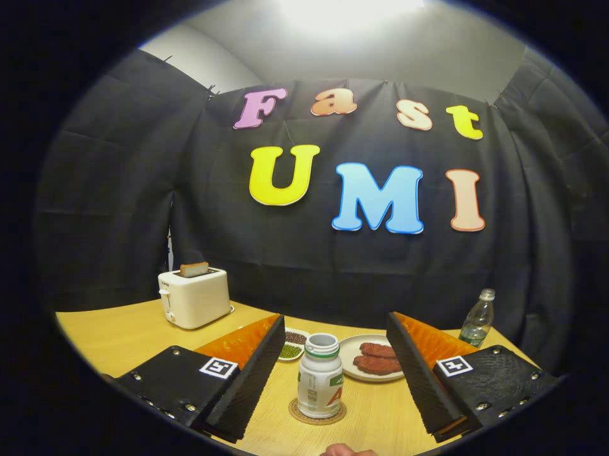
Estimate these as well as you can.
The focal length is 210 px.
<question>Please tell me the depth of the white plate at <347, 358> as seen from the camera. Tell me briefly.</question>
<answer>Close to 36.0 centimetres.</answer>
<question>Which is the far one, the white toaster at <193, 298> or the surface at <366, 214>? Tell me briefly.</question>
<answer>The surface at <366, 214> is more distant.</answer>
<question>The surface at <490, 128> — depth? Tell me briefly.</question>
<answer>Maybe 59.3 centimetres.</answer>
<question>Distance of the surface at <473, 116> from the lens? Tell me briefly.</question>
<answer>Close to 62.7 centimetres.</answer>
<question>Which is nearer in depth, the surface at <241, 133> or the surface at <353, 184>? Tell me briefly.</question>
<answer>The nearer one is the surface at <353, 184>.</answer>
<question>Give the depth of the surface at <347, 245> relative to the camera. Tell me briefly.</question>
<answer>Looks like 73.8 centimetres.</answer>
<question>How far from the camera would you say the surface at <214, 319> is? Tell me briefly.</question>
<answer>The depth is 53.3 centimetres.</answer>
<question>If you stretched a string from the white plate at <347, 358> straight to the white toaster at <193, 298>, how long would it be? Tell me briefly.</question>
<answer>approx 42.6 centimetres</answer>
